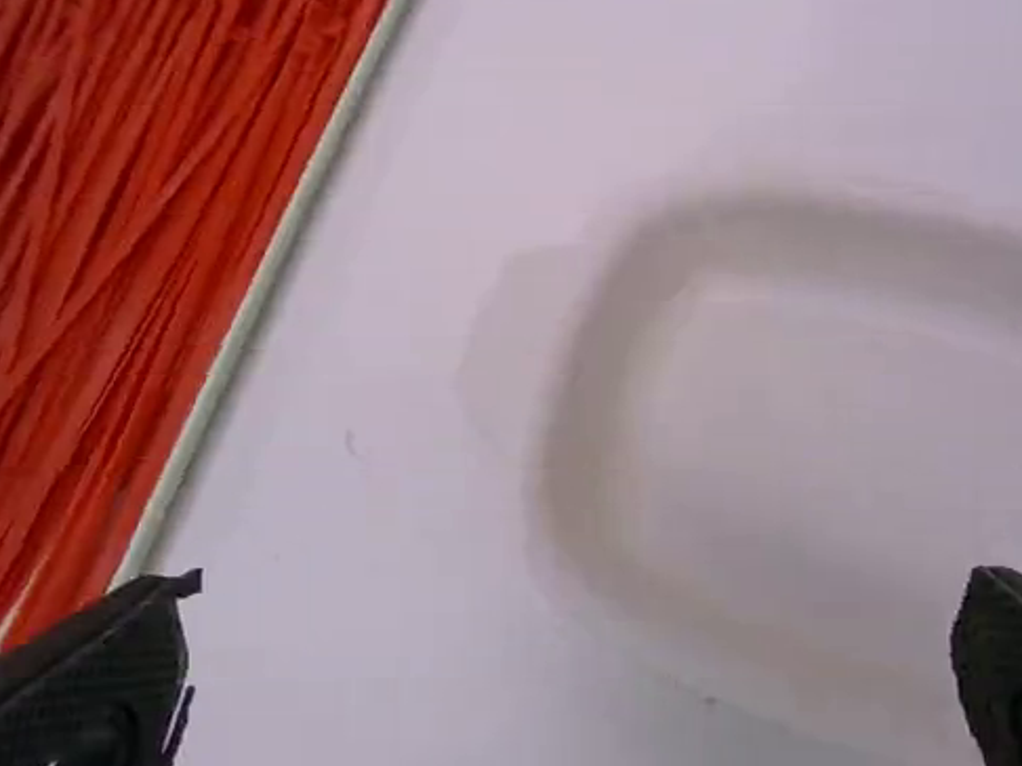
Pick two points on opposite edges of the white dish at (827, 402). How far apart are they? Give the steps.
True size ≈ 14.3 cm
Edge pixels: (853, 743), (960, 219)
Apparent size = √((960 - 853)² + (743 - 219)²) = 535 px
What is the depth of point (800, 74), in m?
0.304
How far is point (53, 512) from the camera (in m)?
0.288
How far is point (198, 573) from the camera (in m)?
0.278
